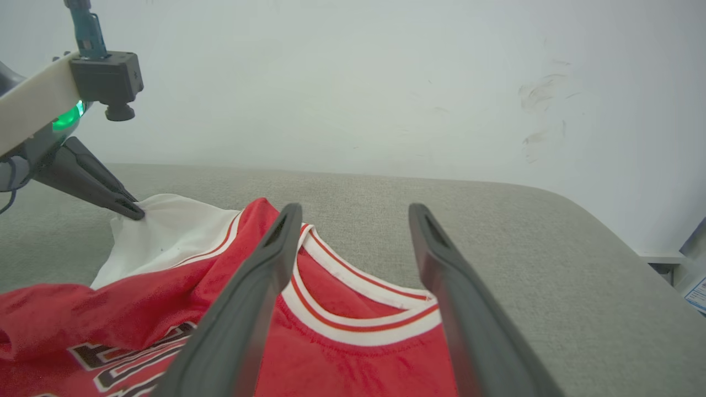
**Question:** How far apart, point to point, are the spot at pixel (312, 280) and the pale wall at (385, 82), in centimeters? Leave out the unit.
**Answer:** 42.8

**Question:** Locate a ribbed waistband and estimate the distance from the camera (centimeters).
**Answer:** no ribbed waistband in view

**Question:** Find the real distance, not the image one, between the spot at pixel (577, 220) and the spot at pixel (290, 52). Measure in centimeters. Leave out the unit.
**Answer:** 53.7

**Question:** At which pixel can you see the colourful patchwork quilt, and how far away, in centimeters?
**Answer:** not in this picture

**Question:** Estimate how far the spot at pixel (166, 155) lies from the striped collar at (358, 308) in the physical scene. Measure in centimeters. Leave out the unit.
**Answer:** 64.7

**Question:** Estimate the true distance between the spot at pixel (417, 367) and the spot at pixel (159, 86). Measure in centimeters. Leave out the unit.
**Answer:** 67.8

